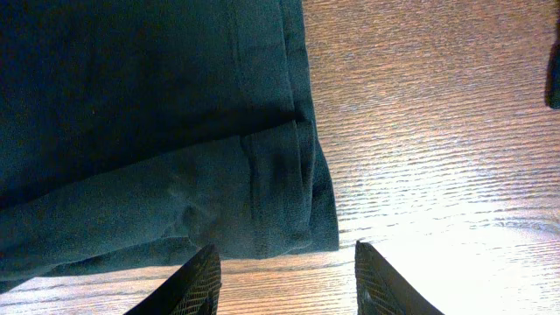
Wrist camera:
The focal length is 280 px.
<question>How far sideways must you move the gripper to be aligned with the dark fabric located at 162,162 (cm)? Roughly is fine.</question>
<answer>5 cm left</answer>
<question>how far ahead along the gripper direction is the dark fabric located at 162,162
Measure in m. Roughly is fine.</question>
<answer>About 0.05 m</answer>
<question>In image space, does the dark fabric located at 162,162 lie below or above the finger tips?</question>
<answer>Above</answer>
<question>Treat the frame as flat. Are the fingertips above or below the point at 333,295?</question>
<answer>Above</answer>
